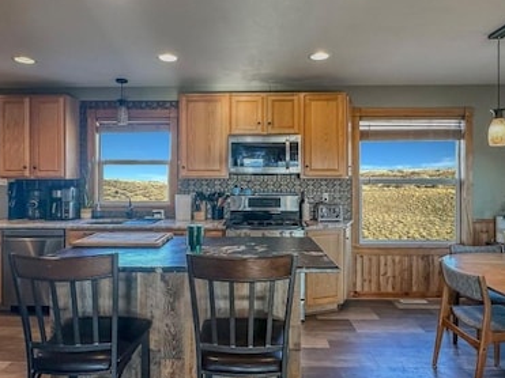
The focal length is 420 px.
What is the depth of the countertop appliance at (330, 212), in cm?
468.8
